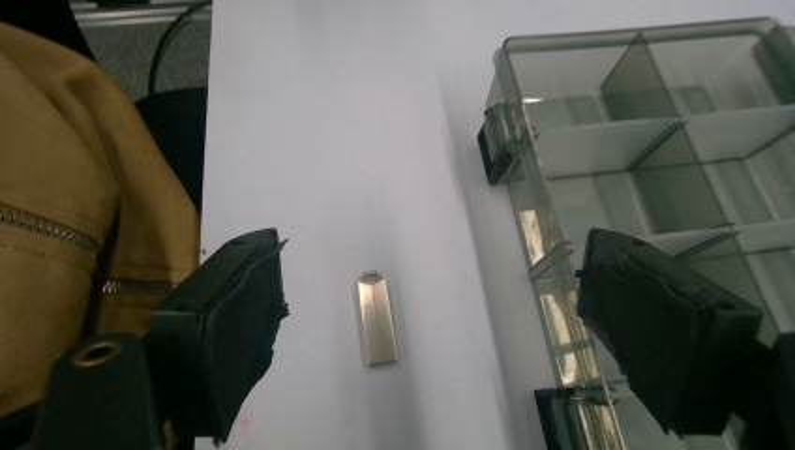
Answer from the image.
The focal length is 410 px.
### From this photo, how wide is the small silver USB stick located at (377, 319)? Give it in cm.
Approximately 1.4 centimeters.

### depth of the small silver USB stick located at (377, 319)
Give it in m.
0.167 meters from the camera.

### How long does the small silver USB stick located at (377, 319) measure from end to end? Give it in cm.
It comes to about 3.6 centimeters.

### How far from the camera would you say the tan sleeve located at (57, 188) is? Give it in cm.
About 17.7 centimeters.

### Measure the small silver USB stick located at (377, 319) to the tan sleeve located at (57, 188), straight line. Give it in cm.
~15.1 centimeters

